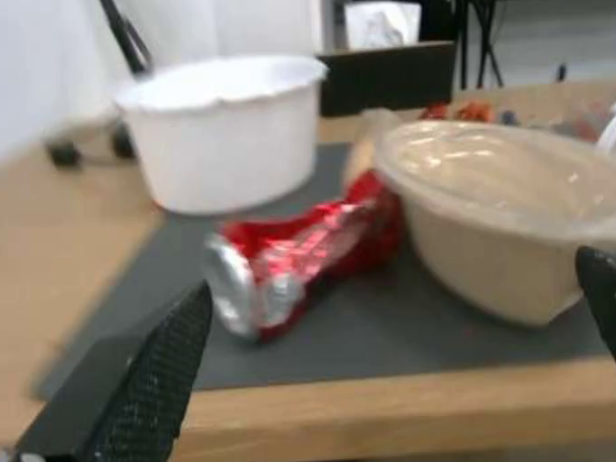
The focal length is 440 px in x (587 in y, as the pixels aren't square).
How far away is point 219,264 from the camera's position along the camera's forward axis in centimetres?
27.8

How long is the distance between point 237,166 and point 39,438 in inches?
14.50

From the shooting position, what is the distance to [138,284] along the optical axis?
376 millimetres

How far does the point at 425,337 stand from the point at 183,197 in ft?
0.917

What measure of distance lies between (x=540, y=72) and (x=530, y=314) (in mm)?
2820

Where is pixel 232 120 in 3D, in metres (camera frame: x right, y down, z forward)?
(-0.068, -0.076, 0.415)

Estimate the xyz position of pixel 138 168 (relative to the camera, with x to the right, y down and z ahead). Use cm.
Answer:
(-22.9, -6.4, 62.5)

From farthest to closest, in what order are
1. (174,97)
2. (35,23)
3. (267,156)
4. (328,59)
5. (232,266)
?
(35,23) > (328,59) > (174,97) > (267,156) > (232,266)

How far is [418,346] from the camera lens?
26.6 centimetres

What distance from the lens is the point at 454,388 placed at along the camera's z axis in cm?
23.5

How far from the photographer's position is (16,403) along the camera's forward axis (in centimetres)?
28.6

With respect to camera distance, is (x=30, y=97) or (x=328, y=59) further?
(x=30, y=97)

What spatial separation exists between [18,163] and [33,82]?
22.0 centimetres

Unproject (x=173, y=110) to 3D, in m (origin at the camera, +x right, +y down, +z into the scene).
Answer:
(-0.119, -0.081, 0.407)

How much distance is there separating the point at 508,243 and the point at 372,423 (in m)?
0.102

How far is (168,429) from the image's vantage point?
10.0 centimetres

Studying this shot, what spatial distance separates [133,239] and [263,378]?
241mm

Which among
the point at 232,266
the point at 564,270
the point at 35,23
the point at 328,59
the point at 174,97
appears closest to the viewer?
the point at 564,270

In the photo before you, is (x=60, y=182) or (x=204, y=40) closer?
(x=60, y=182)

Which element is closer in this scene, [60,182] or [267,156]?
[267,156]

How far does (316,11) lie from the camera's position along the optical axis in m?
0.769

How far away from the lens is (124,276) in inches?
15.38

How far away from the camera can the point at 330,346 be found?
27.8cm
